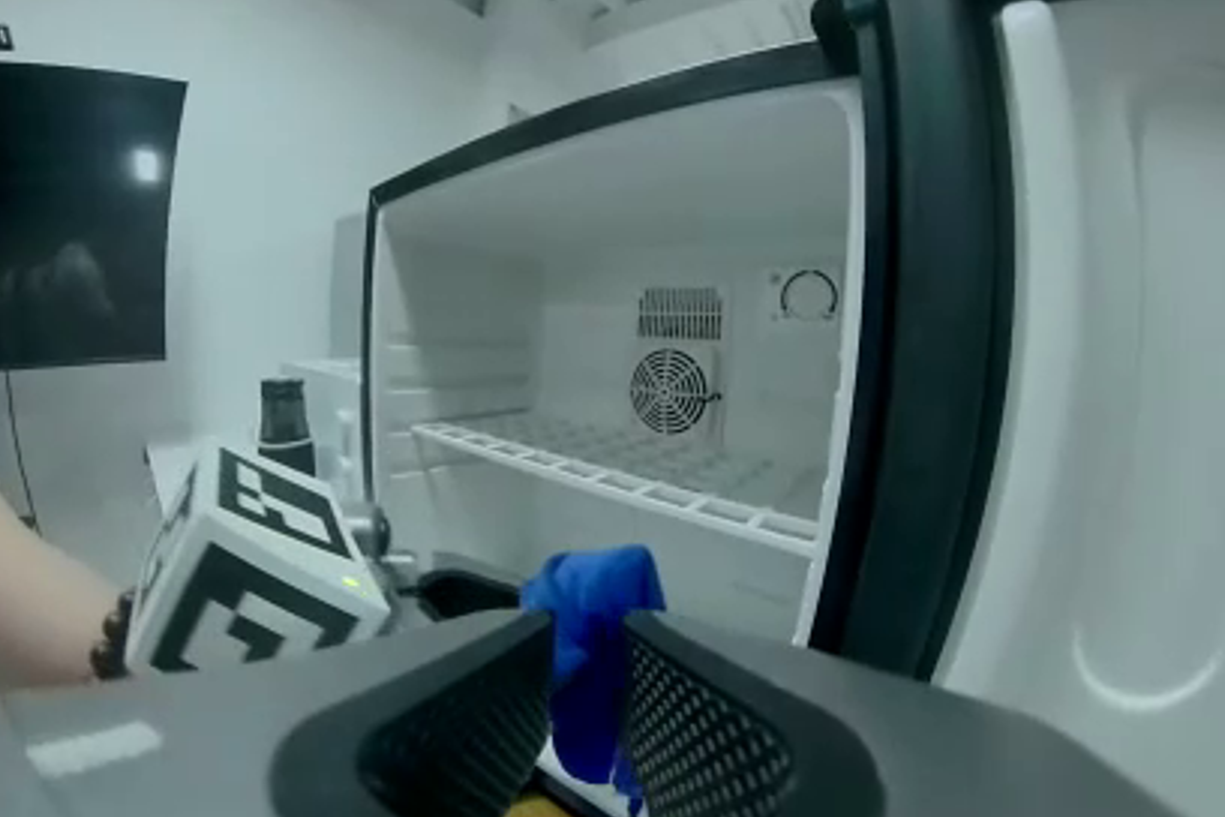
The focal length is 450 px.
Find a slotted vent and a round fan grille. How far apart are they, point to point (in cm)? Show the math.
Slotted vent: pixel (674, 310), depth: about 43.1 cm
Round fan grille: pixel (674, 391), depth: about 42.0 cm
Gap across the image: about 7.8 cm
Depth gap = 43.1 - 42.0 = 1.1 cm
Distance = sqrt(gap across the image^2 + depth gap^2) = sqrt(7.8^2 + 1.1^2) = 7.9 cm
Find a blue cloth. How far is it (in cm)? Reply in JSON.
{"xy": [592, 695], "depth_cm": 9.4}
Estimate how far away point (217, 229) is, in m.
1.238
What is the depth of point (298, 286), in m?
1.493
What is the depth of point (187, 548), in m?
0.100
